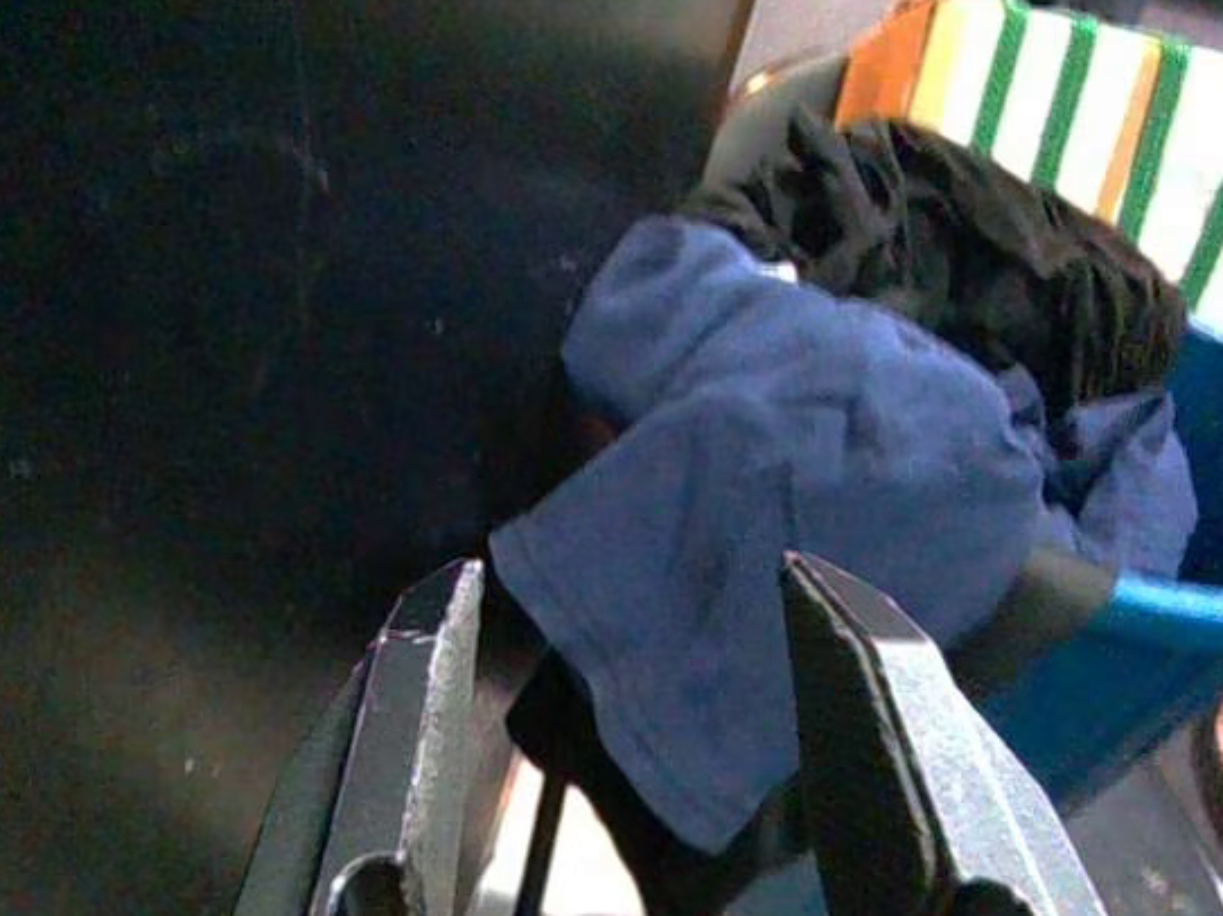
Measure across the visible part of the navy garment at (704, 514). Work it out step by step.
Real size ≈ 16.1 cm
Edge pixels: (554, 646), (917, 328)
Size in pixels = √((917 - 554)² + (646 - 328)²) = 483 px
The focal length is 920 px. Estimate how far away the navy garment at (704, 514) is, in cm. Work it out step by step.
Depth = focal length × real size / size in pixels = 920 × 16.1 / 483 = 30.7 cm
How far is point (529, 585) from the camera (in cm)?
31.3
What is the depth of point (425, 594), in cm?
10.3
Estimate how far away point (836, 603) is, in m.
0.094
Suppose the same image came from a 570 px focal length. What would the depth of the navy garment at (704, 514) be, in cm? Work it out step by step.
Depth = focal length × real size / size in pixels = 570 × 16.1 / 483 = 19.0 cm
